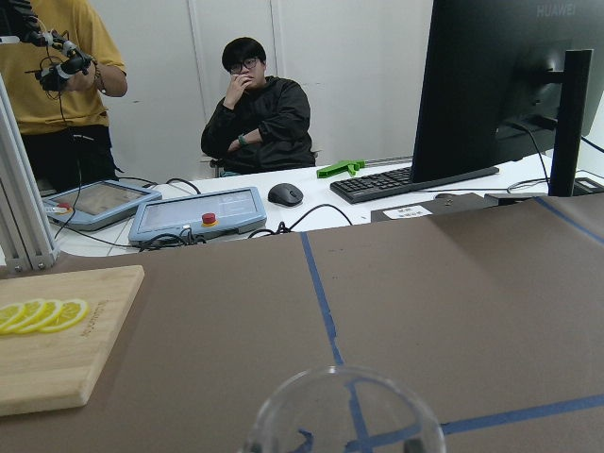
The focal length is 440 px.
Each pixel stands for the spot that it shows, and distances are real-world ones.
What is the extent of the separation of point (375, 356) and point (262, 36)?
2.24 m

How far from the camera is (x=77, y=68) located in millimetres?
1153

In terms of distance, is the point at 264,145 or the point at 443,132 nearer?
the point at 443,132

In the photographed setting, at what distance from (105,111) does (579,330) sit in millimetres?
1706

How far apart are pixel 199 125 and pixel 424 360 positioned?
2.25m

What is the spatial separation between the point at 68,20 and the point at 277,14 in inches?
45.54

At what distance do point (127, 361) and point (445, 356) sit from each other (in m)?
0.32

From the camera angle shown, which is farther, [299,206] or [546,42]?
[299,206]

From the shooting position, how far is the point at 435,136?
2.397 ft

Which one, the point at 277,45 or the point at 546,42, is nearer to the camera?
the point at 546,42

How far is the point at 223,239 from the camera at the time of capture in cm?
92.0

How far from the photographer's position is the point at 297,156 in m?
1.96

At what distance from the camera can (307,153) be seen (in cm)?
201.5

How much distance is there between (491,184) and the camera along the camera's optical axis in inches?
43.74

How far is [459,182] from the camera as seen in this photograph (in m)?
1.14

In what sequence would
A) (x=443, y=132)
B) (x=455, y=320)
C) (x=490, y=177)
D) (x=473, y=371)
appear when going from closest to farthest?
(x=473, y=371) < (x=455, y=320) < (x=443, y=132) < (x=490, y=177)

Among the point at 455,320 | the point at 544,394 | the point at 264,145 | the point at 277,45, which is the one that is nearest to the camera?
the point at 544,394

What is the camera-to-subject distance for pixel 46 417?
0.39m

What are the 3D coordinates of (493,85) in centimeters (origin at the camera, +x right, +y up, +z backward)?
(32.1, 23.6, -73.8)

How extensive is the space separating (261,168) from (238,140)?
23.2 centimetres

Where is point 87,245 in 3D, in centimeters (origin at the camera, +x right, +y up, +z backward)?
(-47.4, -4.6, -95.9)

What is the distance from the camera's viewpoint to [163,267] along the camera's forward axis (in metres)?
0.62

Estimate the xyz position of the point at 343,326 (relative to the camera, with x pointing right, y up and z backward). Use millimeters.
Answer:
(43, -110, -473)
